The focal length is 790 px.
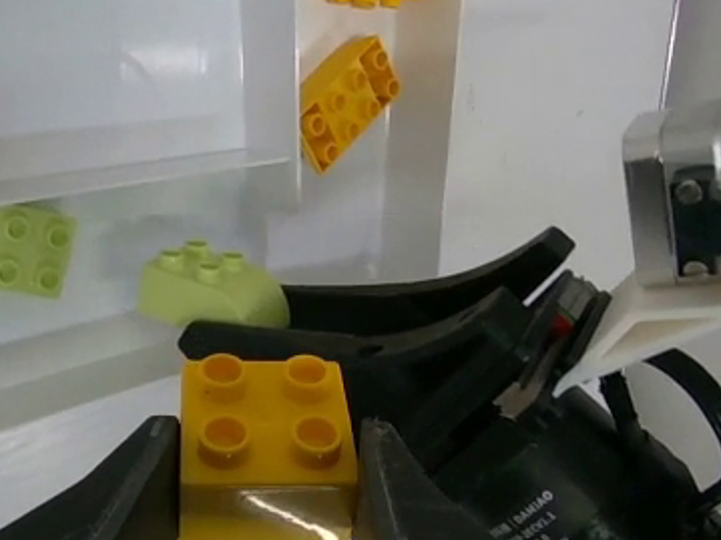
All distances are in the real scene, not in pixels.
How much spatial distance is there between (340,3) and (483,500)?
0.803 ft

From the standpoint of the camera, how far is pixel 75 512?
3.59 inches

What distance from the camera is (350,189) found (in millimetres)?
416

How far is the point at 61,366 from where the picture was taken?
1.028 feet

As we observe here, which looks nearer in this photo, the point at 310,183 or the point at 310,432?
the point at 310,432

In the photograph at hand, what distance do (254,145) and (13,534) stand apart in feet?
0.932

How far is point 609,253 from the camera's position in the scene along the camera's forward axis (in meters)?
0.640

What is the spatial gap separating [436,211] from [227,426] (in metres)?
0.290

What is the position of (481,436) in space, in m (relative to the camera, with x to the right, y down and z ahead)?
(0.032, 0.045, 0.214)

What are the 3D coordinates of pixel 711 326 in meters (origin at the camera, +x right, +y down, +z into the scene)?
(0.085, 0.014, 0.199)

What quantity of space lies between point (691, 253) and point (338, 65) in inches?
8.54

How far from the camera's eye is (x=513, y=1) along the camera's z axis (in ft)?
1.578

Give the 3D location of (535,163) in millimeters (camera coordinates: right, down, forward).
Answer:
(112, -68, 536)

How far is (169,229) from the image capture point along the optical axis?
0.339 metres

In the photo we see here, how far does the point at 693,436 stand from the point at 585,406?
567 millimetres

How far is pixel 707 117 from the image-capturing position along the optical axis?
0.206 m

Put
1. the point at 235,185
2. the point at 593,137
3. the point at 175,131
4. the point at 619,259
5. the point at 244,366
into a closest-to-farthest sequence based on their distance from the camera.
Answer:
1. the point at 244,366
2. the point at 175,131
3. the point at 235,185
4. the point at 593,137
5. the point at 619,259

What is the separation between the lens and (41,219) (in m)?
0.277

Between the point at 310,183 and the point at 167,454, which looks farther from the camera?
the point at 310,183

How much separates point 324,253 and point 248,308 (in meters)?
0.143

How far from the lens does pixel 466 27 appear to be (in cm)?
45.5

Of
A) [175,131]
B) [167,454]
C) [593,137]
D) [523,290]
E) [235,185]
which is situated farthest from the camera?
[593,137]

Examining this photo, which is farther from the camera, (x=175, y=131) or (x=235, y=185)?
(x=235, y=185)
